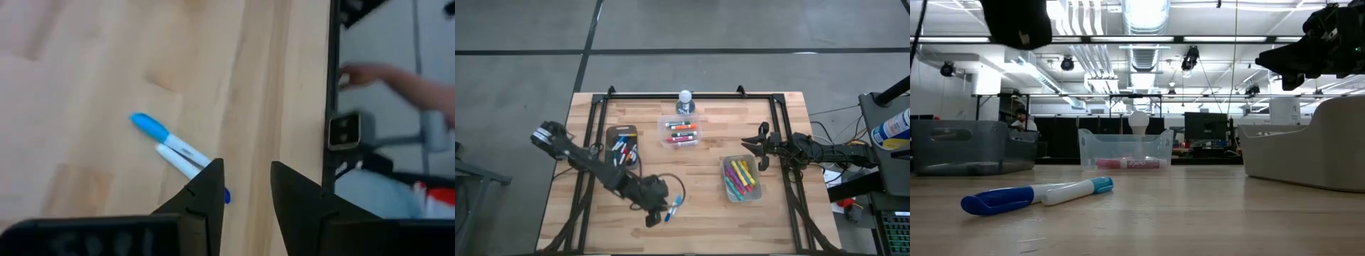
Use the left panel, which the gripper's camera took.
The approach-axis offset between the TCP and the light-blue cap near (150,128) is 11 cm.
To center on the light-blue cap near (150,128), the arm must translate left.
